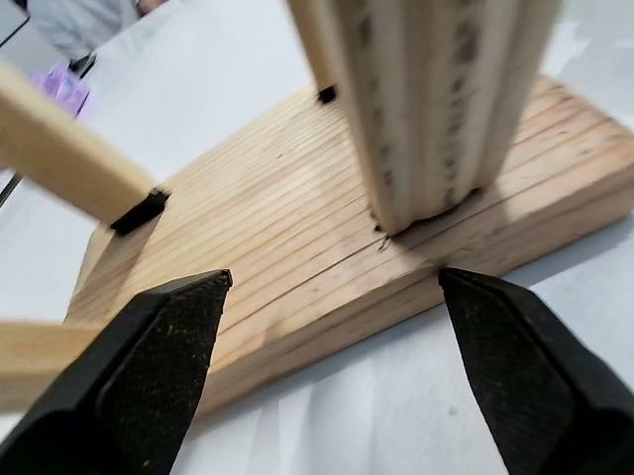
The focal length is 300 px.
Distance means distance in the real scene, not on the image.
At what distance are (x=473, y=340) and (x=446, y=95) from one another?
0.059 metres

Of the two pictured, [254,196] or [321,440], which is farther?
[254,196]

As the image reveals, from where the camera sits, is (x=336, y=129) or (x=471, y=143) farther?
(x=336, y=129)

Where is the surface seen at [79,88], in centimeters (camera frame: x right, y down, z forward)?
(-42.5, -29.1, 51.6)

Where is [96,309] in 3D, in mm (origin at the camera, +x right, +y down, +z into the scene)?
(-118, 27, 155)

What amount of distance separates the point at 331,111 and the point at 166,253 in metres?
0.118

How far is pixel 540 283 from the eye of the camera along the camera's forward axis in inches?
4.02

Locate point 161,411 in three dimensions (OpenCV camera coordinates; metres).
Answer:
(-0.034, 0.032, 0.062)

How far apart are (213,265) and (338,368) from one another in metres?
0.073

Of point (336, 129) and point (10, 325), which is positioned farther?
point (336, 129)

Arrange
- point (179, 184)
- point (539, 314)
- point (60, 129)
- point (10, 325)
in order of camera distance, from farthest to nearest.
point (179, 184), point (60, 129), point (10, 325), point (539, 314)

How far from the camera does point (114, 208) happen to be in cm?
17.3

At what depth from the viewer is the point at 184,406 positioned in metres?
0.070

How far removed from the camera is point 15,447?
0.042m

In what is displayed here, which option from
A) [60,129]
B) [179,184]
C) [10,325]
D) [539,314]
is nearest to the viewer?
[539,314]

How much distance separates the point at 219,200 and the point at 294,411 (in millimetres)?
114

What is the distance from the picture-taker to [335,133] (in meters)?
0.151

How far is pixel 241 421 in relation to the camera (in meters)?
0.123

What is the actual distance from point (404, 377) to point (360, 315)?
1.07 inches

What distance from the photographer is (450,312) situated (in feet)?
0.279

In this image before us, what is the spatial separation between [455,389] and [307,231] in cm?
7.7

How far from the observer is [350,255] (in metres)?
0.107

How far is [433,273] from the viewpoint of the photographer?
0.319ft
